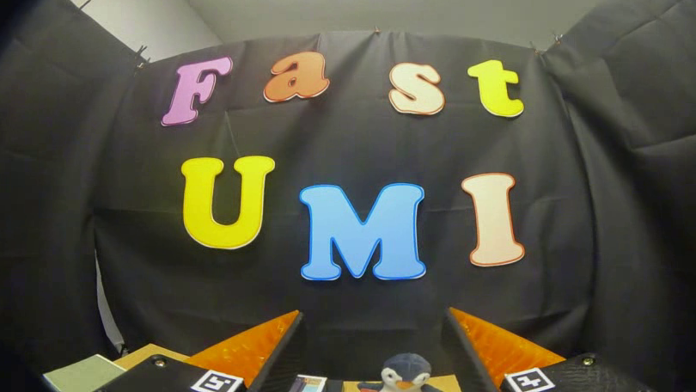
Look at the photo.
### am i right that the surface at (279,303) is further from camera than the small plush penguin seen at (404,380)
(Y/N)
Y

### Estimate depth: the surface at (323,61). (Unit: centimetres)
95.0 centimetres

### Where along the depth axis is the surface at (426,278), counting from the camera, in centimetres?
72.8 centimetres

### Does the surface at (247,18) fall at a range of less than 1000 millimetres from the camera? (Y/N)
N

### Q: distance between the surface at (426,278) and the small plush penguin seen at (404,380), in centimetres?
36.0 centimetres

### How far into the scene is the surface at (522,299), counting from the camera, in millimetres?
661 millimetres

